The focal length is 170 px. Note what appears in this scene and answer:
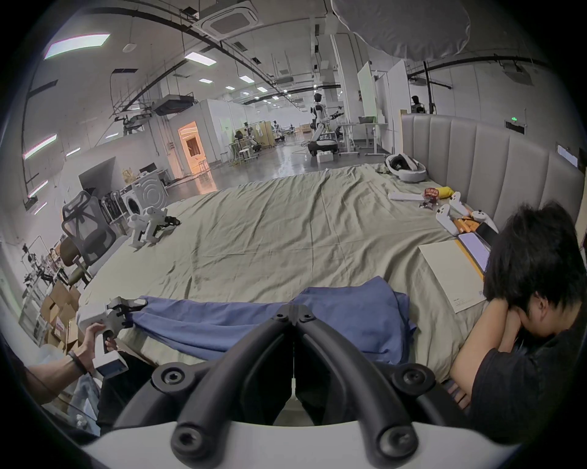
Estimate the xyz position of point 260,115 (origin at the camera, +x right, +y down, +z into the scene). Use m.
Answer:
(-1.335, -4.923, 5.982)

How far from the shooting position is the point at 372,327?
0.767ft

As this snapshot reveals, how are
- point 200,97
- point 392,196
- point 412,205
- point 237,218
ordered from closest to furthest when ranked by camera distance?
point 412,205 → point 392,196 → point 237,218 → point 200,97

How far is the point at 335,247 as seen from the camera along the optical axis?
456mm

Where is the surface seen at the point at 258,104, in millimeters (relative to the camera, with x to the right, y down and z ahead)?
(-1422, -5345, 5759)

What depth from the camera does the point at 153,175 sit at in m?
2.099

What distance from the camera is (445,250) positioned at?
34.9 cm

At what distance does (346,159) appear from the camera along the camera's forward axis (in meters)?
3.228

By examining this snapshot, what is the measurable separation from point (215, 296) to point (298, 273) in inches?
8.47

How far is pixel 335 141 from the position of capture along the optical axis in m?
3.627

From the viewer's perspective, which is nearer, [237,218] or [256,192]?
[237,218]

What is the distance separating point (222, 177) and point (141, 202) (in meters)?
2.512

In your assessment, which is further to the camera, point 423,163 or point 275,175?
point 275,175

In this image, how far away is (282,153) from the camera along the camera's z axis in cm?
512.2

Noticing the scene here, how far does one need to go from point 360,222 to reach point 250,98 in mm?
7825

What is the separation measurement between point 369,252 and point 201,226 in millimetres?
693

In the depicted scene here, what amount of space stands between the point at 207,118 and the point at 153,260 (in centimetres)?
718.8

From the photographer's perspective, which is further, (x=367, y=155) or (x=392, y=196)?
(x=367, y=155)

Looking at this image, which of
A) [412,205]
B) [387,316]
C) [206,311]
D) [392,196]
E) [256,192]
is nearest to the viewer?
[387,316]

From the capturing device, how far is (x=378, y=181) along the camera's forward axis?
77.2 cm

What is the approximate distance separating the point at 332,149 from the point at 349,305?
3.968 m

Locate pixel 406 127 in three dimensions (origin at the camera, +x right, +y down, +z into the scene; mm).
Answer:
(687, -655, 779)

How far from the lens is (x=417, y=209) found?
523 millimetres
